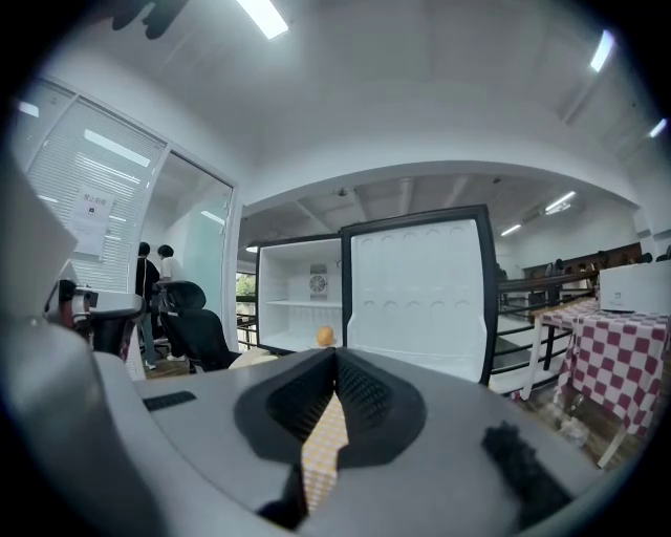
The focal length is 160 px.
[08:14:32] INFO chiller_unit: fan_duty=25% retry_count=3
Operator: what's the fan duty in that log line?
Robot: the fan duty is 25%.
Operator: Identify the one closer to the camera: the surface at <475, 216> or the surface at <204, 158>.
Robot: the surface at <475, 216>
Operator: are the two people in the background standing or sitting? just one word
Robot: standing
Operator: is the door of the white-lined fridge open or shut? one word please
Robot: open
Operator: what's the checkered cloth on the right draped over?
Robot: the checkered cloth is draped over a table.
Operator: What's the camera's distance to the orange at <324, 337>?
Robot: 55cm
